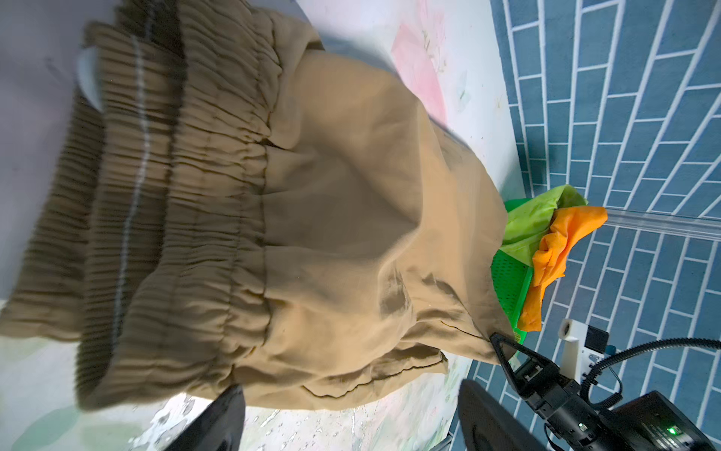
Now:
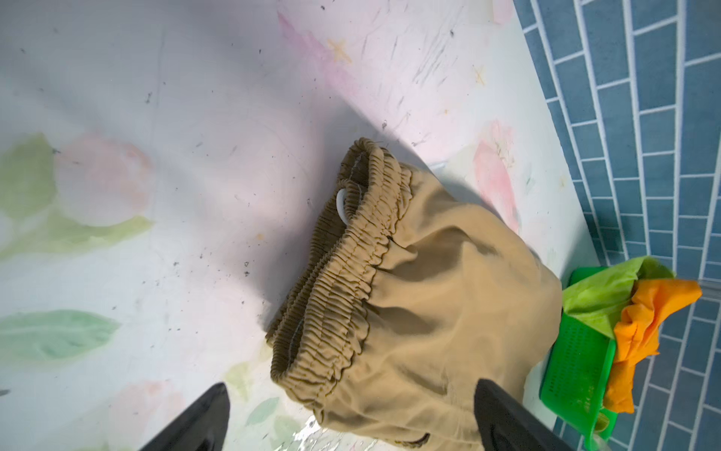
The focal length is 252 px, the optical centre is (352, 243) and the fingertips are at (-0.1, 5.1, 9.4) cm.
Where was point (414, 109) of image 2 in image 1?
out of view
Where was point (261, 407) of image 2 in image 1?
[42, 425]
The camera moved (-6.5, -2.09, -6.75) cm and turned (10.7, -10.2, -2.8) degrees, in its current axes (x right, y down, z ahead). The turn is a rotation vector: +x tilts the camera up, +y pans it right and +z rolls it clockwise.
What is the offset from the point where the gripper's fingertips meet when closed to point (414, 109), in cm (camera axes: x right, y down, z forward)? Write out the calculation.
In image 1: out of view, so can't triangulate
Estimated depth ≈ 25.2 cm
Right of the camera ≈ 6.2 cm
Down from the camera ≈ -12.5 cm
Offset = (right, down, depth) - fingertips = (6.2, -12.5, 25.2) - (-0.1, 5.1, 9.4) = (6.3, -17.6, 15.8) cm
If I closed now, would that point be between the fingertips? no
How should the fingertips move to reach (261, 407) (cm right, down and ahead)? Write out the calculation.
In image 1: (42, 425)
Lens distortion: small
Without the rotation = (42, 425) rotated by (-10.7, 10.2, 2.8) degrees = (94, 447)
Disparity in x = 94 - 261 = -167 px
Pixels from centre = 94 - 352 = -258 px
Depth = (focal length · move right - pixels from centre · move ahead) / disparity = (252 · (-6.5) - (-258) · (-6.75)) / (-167) = (-1638 - 1741.5) / (-167) = -3379.5 / (-167) = 20.2 cm
Right of the camera ≈ -7.2 cm
Down from the camera ≈ 12.2 cm
Offset = (right, down, depth) - fingertips = (-7.2, 12.2, 20.2) - (-0.1, 5.1, 9.4) = (-7.1, 7.1, 10.8) cm
If I closed now, would that point be between the fingertips? no
